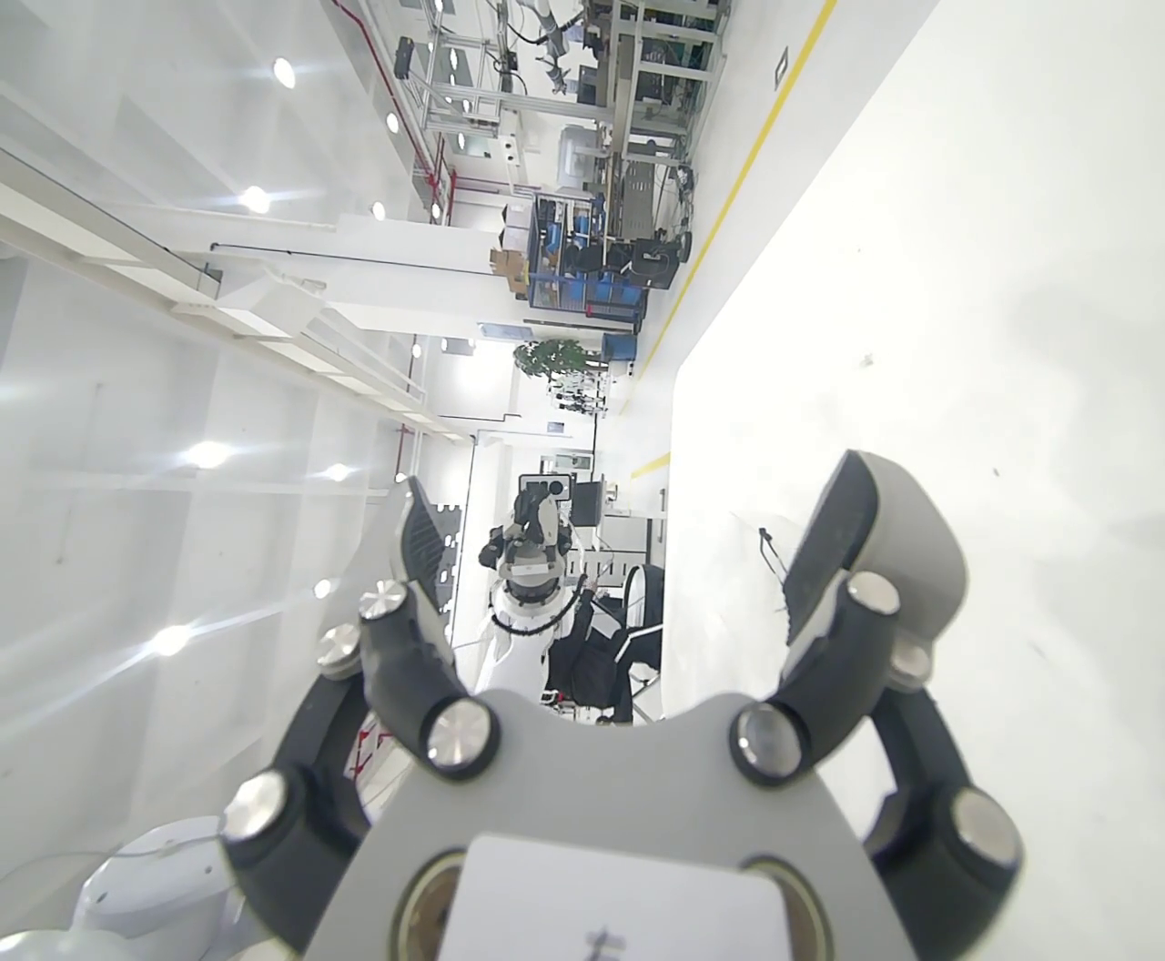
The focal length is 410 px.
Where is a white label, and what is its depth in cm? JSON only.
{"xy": [528, 899], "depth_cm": 4.4}
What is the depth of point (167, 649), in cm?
417.7
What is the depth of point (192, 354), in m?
4.660
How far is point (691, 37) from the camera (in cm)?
289.7
